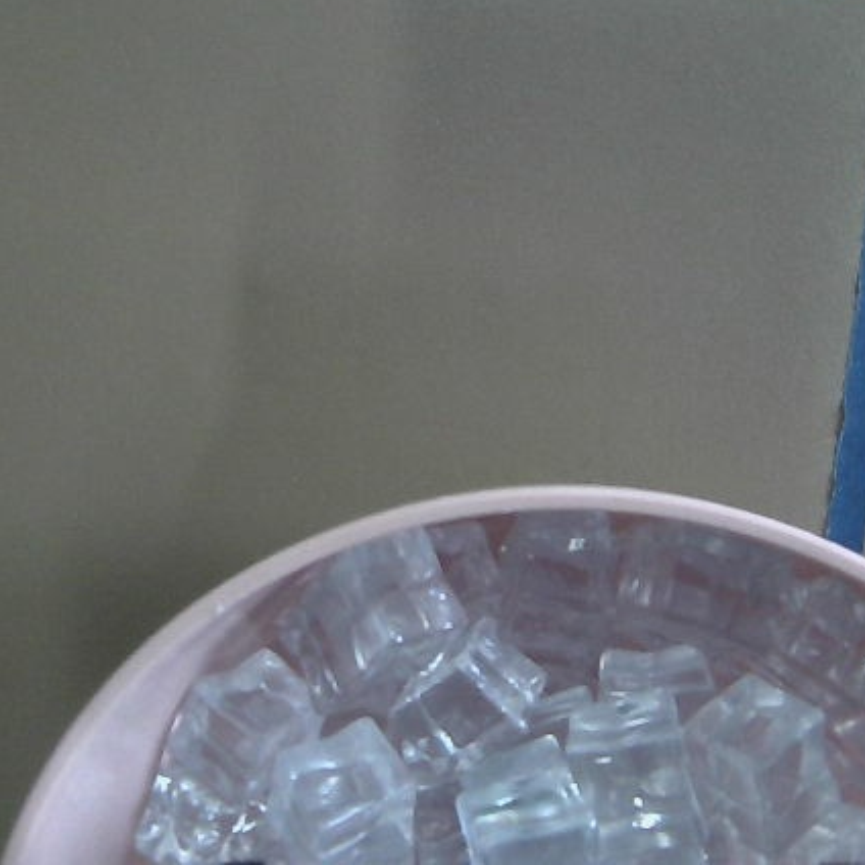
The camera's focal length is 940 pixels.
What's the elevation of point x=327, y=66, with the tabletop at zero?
0.0 cm
